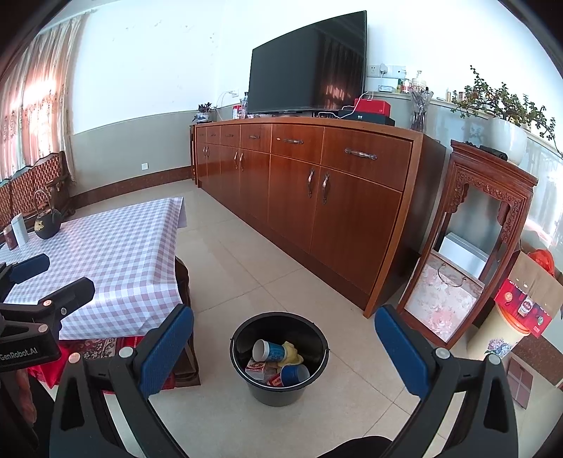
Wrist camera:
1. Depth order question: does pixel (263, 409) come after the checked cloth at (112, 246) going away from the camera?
yes
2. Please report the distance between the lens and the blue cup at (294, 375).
0.524 m
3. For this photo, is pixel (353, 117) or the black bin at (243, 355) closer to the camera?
the black bin at (243, 355)
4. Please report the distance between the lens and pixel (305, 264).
1.176 m
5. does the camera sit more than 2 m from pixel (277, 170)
no
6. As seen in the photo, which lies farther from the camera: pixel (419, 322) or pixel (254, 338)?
pixel (419, 322)
